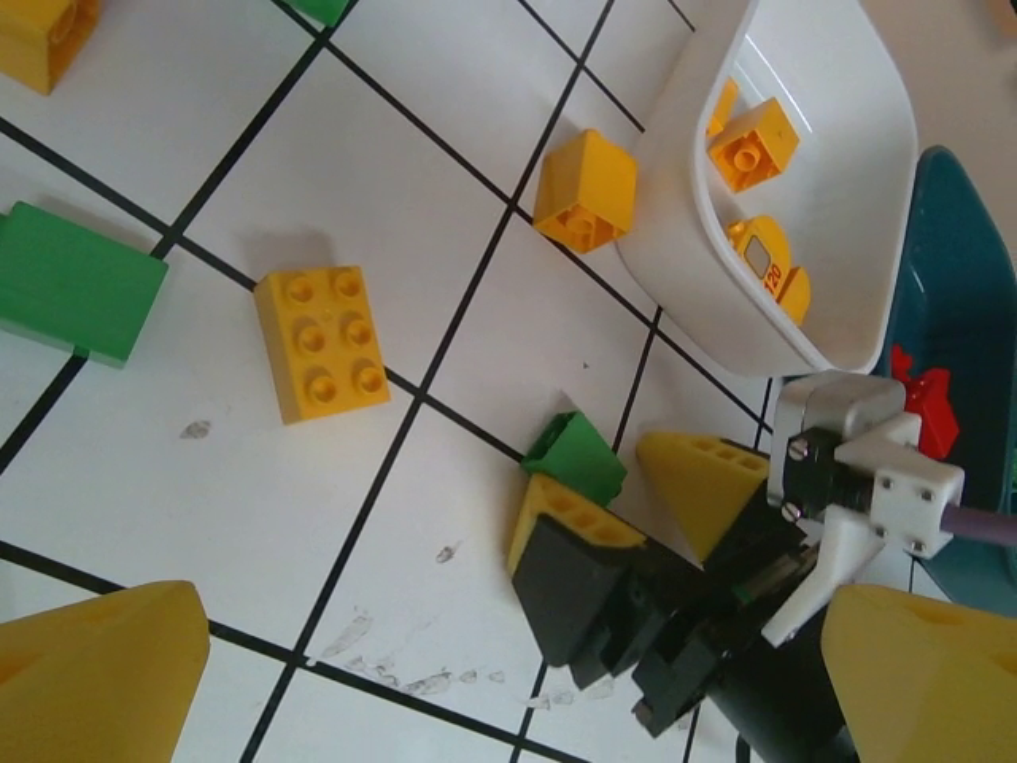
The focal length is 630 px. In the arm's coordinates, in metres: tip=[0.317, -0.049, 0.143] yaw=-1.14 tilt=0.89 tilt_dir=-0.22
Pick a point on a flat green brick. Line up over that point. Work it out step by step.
Flat green brick: at (70, 283)
Spot straight below the gripper: (258, 562)
Gap right in the picture ≈ -0.060 m
Gap up in the picture ≈ 0.076 m
Picture right, in the arm's axes = (cos(yaw), sin(yaw)) = (cos(-1.14), sin(-1.14)) = (0.418, -0.909)
Picture up, in the arm's axes = (-sin(yaw), cos(yaw)) = (0.909, 0.418)
Move = gap right × picture right + gap up × picture up = -0.060 × (0.418, -0.909) + 0.076 × (0.909, 0.418) = (0.044, 0.086) m
Goal = tip + move = (0.317, -0.049) + (0.044, 0.086) = (0.361, 0.037) m
Length of the move = √(0.044² + 0.086²) = 0.097 m
Lined up already (within 0.02 m)? 0.097 ≥ 0.02, so no
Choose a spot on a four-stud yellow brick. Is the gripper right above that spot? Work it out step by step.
Four-stud yellow brick: at (323, 342)
Spot straight below the gripper: (258, 562)
Gap right in the picture ≈ 0.008 m
Gap up in the picture ≈ 0.069 m
Picture right, in the arm's axes = (cos(yaw), sin(yaw)) = (cos(-1.14), sin(-1.14)) = (0.418, -0.909)
Picture up, in the arm's axes = (-sin(yaw), cos(yaw)) = (0.909, 0.418)
Move = gap right × picture right + gap up × picture up = 0.008 × (0.418, -0.909) + 0.069 × (0.909, 0.418) = (0.066, 0.022) m
Goal = tip + move = (0.317, -0.049) + (0.066, 0.022) = (0.383, -0.027) m
Length of the move = √(0.066² + 0.022²) = 0.070 m
Lined up (within 0.02 m)? 0.070 ≥ 0.02, so no
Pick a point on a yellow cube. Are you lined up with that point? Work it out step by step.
Yellow cube: at (585, 191)
Spot straight below the gripper: (258, 562)
Gap right in the picture ≈ 0.111 m
Gap up in the picture ≈ 0.149 m
Picture right, in the arm's axes = (cos(yaw), sin(yaw)) = (cos(-1.14), sin(-1.14)) = (0.418, -0.909)
Picture up, in the arm's axes = (-sin(yaw), cos(yaw)) = (0.909, 0.418)
Move = gap right × picture right + gap up × picture up = 0.111 × (0.418, -0.909) + 0.149 × (0.909, 0.418) = (0.182, -0.039) m
Goal = tip + move = (0.317, -0.049) + (0.182, -0.039) = (0.499, -0.088) m
Length of the move = √(0.182² + (-0.039)²) = 0.186 m
Lined up (within 0.02 m)? 0.186 ≥ 0.02, so no
